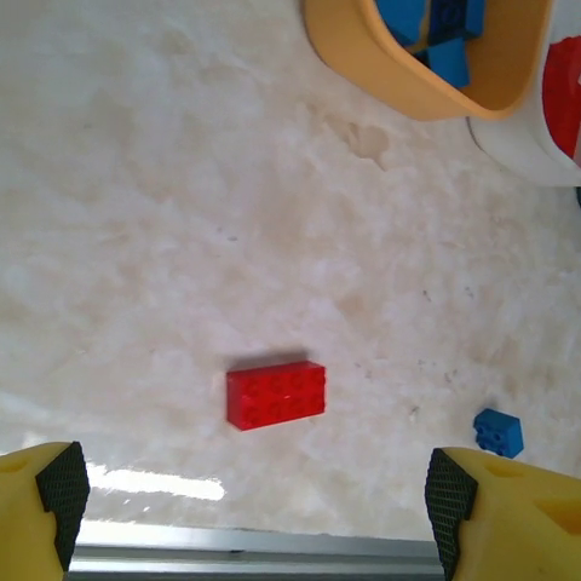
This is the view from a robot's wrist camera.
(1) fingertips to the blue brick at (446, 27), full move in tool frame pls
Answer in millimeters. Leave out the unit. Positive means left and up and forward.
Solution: [-134, 96, 317]
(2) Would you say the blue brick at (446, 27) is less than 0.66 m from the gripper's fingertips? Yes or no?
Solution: yes
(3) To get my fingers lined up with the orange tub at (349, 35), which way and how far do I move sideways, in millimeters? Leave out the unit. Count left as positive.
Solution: -51
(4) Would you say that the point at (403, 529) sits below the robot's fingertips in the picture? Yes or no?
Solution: yes
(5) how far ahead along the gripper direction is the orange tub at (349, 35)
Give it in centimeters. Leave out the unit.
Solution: 23.4
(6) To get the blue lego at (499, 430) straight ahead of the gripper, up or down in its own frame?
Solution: down
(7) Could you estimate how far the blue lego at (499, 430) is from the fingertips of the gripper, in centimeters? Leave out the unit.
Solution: 38.6
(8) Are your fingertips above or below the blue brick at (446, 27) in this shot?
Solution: below
